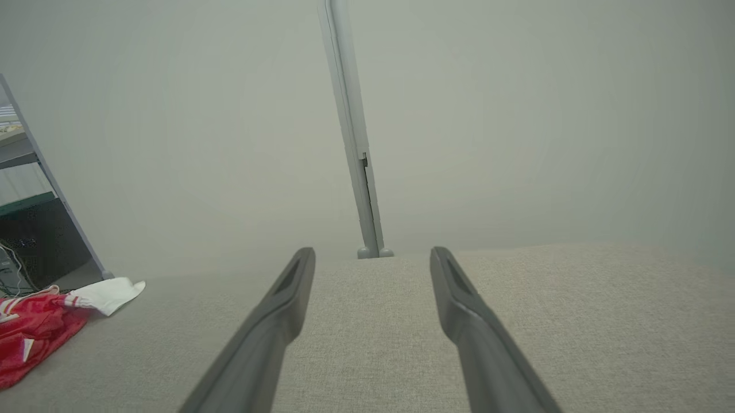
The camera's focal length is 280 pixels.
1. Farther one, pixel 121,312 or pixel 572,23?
The more distant is pixel 572,23.
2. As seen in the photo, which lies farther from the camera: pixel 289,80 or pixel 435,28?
I think pixel 289,80.
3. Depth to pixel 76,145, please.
Depth: 80.3cm.
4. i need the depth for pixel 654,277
Maybe 31.1cm.
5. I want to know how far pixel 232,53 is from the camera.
Close to 64.2cm.
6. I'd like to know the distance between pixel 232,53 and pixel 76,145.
~59.3cm
